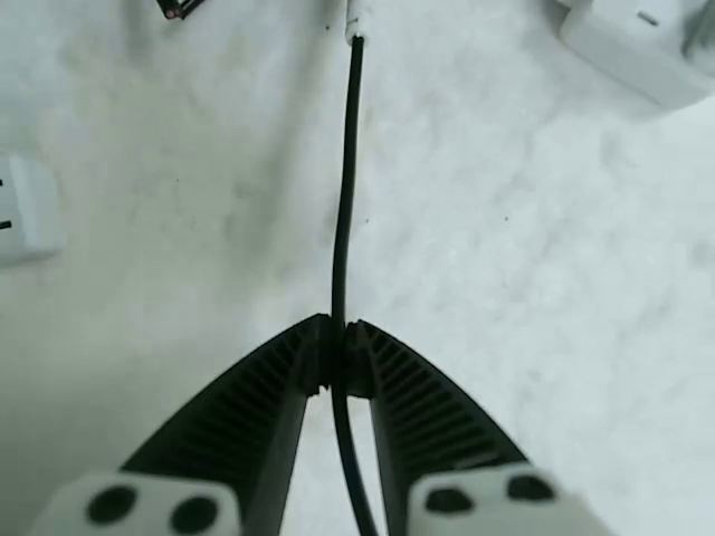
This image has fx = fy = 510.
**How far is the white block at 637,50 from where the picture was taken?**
That's 5.8 in.

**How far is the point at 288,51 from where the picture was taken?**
That's 6.4 in.

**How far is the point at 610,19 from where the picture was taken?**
That's 5.7 in.

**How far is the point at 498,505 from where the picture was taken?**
That's 2.9 in.

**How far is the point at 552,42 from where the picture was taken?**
That's 6.5 in.

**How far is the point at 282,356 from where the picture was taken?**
That's 4.6 in.

